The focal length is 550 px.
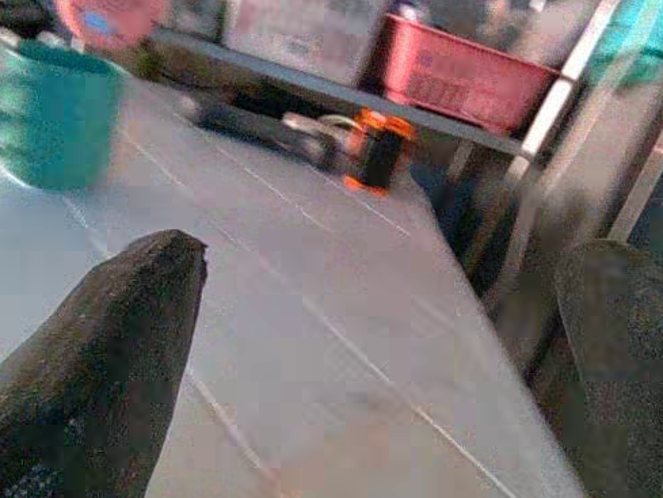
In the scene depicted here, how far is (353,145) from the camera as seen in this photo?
69.3cm

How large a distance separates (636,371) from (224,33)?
859 mm

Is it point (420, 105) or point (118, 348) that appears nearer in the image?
point (118, 348)

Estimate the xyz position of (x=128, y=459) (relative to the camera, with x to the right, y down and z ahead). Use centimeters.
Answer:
(-2.6, 2.7, 7.1)

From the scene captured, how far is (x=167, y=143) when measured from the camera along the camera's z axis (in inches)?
23.50

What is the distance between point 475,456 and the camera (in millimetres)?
294

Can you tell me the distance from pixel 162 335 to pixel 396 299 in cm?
36.6

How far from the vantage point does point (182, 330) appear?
0.09 m

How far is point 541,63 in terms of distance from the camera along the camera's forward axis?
862mm

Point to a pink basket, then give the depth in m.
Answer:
[460, 75], 0.856 m

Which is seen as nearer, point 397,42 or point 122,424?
point 122,424

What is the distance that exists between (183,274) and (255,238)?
362mm

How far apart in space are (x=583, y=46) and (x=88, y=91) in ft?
2.53

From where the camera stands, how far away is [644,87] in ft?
2.44

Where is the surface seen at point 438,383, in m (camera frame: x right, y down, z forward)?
(0.067, 0.083, 0.346)

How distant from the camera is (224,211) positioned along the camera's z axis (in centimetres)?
48.1

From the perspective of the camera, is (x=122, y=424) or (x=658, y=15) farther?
(x=658, y=15)

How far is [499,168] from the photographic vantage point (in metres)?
0.98
